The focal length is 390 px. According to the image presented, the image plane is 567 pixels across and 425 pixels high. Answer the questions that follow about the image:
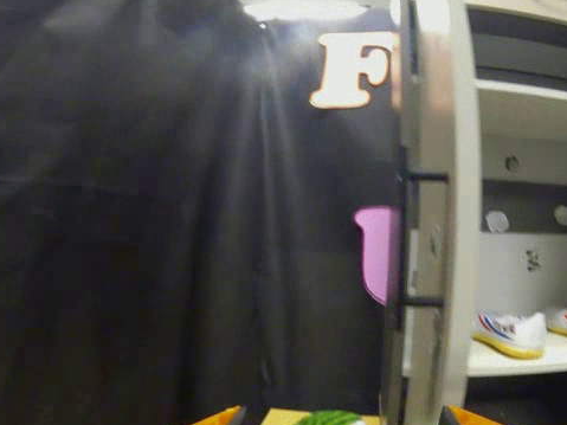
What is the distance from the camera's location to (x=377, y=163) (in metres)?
0.974

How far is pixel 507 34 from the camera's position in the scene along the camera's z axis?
20.22 inches

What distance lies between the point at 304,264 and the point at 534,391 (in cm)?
70.1

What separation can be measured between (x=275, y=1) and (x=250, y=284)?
996mm

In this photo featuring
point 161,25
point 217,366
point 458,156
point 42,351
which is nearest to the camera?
point 458,156

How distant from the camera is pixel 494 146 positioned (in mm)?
685

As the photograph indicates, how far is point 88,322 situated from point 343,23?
3.558ft

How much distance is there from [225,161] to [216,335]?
19.25 inches

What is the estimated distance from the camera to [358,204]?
0.984m

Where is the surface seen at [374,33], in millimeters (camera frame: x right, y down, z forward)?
(241, -604, 978)

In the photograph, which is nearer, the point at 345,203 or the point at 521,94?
the point at 521,94

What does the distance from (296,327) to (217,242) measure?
363mm

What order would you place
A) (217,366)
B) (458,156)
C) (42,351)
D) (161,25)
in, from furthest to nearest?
(217,366)
(161,25)
(42,351)
(458,156)

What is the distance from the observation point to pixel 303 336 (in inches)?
40.12

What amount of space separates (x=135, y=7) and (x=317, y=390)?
1.166m

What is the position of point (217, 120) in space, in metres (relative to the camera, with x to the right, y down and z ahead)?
(-0.158, -0.243, 0.848)

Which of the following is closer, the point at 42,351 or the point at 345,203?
the point at 42,351

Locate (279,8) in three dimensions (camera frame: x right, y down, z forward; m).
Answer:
(-0.041, -0.738, 1.049)

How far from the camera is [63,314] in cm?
44.9

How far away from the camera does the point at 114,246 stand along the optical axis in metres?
0.562

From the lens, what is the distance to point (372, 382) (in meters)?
0.971

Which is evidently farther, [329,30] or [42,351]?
[329,30]

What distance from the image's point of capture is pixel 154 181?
0.661 metres
